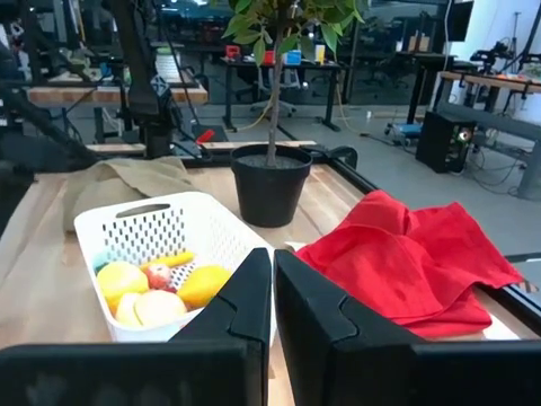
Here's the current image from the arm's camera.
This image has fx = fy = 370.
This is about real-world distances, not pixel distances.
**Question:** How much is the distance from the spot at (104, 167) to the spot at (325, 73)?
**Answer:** About 486.4 cm

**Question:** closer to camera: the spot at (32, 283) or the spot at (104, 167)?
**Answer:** The spot at (32, 283)

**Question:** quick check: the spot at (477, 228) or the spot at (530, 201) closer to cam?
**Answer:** The spot at (477, 228)

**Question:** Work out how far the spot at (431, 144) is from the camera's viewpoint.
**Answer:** About 370.3 cm

